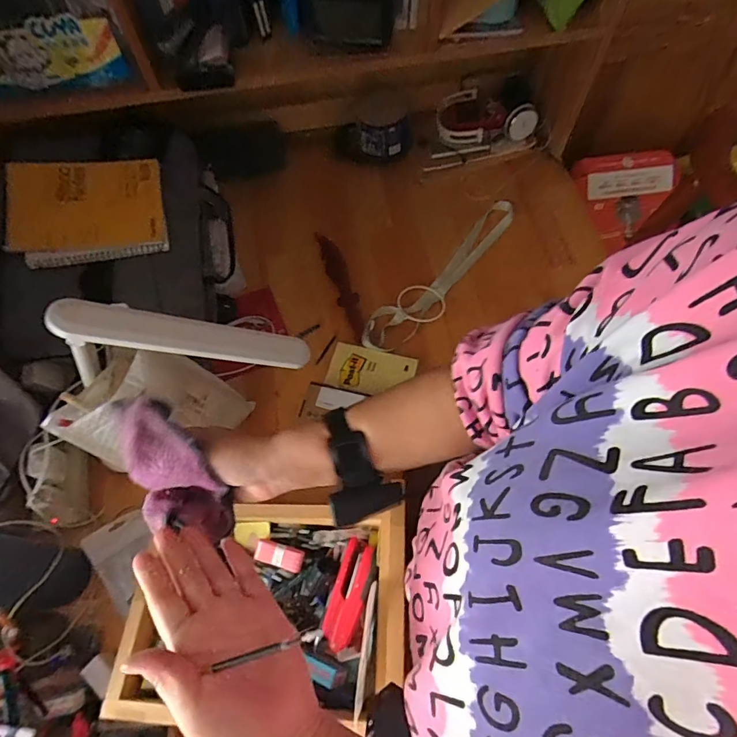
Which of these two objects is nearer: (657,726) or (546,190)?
(657,726)

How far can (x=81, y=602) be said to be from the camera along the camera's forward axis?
638mm

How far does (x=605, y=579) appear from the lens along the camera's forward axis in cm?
19.1

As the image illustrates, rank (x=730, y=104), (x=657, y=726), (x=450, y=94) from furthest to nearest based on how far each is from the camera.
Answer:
1. (x=730, y=104)
2. (x=450, y=94)
3. (x=657, y=726)

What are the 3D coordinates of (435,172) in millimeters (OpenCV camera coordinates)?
(150, -437, 987)

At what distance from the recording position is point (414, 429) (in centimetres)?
40.9

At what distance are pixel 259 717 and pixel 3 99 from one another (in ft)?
2.850

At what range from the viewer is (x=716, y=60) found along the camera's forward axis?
0.946 m

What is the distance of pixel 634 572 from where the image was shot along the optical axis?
0.604 ft

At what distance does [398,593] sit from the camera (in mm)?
472

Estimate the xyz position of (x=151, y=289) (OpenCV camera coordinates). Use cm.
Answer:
(-35.7, -13.0, 73.0)

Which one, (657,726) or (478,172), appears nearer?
(657,726)

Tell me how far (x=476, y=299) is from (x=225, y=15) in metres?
0.629

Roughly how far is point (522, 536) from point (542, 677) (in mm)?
59

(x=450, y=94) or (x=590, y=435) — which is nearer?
(x=590, y=435)

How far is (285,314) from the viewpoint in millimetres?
869

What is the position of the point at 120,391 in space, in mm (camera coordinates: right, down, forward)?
(-305, 28, 544)

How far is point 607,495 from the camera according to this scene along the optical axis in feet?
0.636

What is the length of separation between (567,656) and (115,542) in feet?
2.185

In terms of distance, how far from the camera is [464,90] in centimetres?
93.7

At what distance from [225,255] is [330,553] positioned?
563 mm

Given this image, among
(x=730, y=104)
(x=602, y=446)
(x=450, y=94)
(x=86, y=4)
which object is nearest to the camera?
(x=602, y=446)

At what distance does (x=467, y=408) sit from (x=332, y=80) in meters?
0.742
